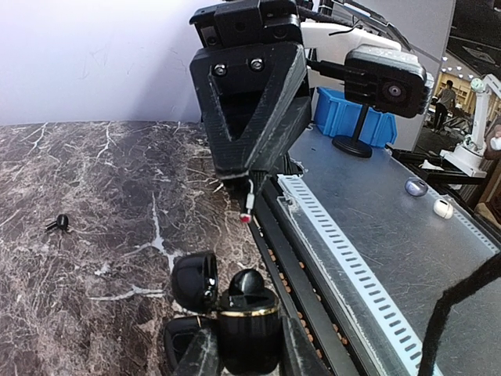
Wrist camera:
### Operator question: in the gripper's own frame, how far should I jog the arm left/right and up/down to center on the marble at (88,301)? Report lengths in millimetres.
left 144 millimetres, down 87 millimetres

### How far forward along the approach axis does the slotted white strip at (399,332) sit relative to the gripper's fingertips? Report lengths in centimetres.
around 7.6 centimetres

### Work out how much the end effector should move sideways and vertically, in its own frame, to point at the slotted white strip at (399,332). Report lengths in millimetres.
right 155 millimetres, down 134 millimetres

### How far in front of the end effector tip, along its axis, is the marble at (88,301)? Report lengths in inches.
around 3.1 inches

